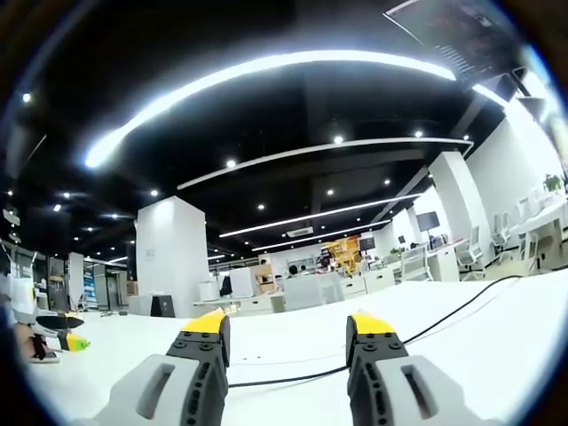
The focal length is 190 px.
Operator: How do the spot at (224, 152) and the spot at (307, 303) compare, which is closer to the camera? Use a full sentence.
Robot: Between the spot at (224, 152) and the spot at (307, 303), the lens is nearest to the spot at (307, 303).
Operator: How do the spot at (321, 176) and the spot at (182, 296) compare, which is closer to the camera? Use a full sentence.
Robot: Between the spot at (321, 176) and the spot at (182, 296), the lens is nearest to the spot at (182, 296).
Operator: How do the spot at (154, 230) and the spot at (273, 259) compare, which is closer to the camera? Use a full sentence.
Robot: Between the spot at (154, 230) and the spot at (273, 259), the lens is nearest to the spot at (154, 230).
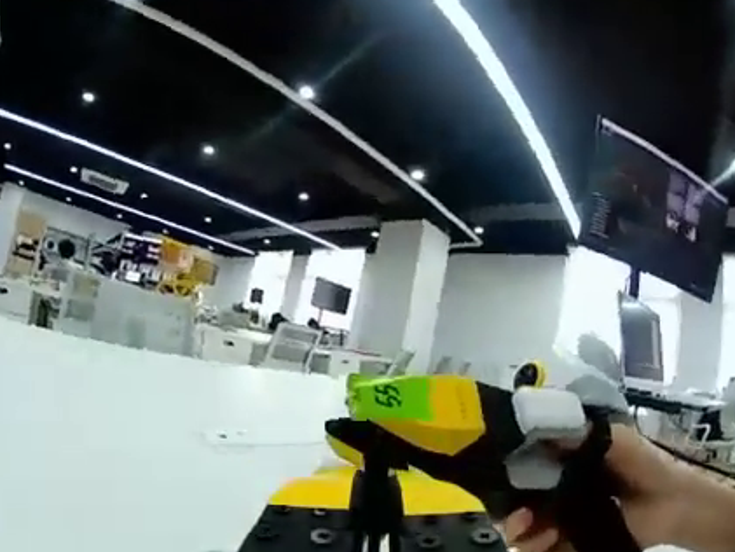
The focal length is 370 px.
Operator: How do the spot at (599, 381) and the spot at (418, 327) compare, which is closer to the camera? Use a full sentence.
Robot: Between the spot at (599, 381) and the spot at (418, 327), the lens is nearest to the spot at (599, 381).
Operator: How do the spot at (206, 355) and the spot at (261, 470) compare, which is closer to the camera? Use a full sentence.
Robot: Between the spot at (206, 355) and the spot at (261, 470), the lens is nearest to the spot at (261, 470).
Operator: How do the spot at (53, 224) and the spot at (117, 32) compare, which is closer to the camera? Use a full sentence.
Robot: Between the spot at (53, 224) and the spot at (117, 32), the lens is nearest to the spot at (117, 32).
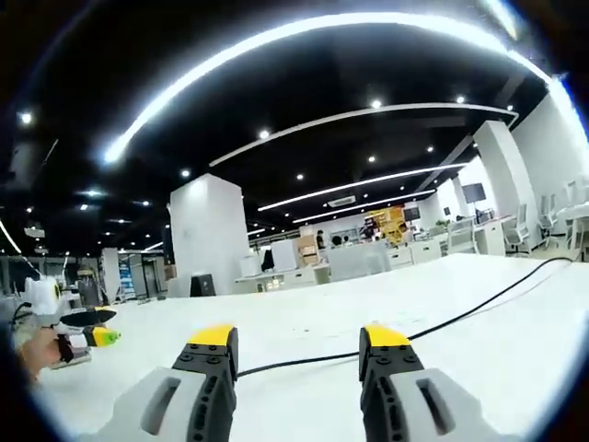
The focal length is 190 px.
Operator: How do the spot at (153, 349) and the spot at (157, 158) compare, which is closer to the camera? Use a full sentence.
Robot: Between the spot at (153, 349) and the spot at (157, 158), the lens is nearest to the spot at (153, 349).
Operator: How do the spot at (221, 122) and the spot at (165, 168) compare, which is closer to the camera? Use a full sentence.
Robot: Between the spot at (221, 122) and the spot at (165, 168), the lens is nearest to the spot at (221, 122).
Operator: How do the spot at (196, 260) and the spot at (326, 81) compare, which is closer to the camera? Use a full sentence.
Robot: Between the spot at (196, 260) and the spot at (326, 81), the lens is nearest to the spot at (326, 81).
